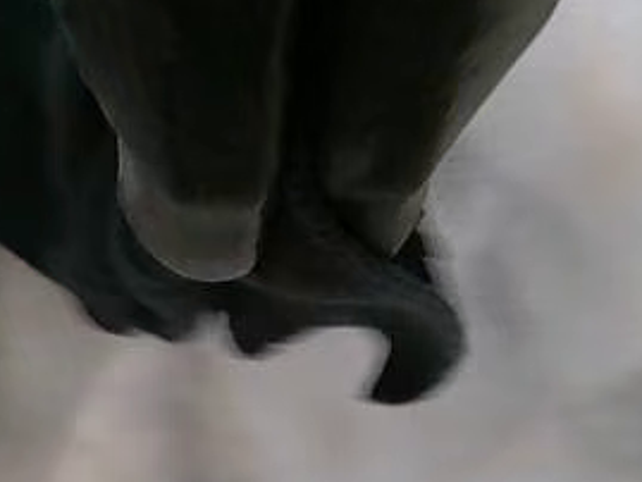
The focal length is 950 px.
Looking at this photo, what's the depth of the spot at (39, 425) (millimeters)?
609 millimeters
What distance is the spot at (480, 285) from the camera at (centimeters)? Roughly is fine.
61 centimeters
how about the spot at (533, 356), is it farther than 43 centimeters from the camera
yes
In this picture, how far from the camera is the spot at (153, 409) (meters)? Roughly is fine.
0.61 meters
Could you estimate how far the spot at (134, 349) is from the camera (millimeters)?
610 millimeters
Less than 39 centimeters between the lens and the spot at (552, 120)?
no
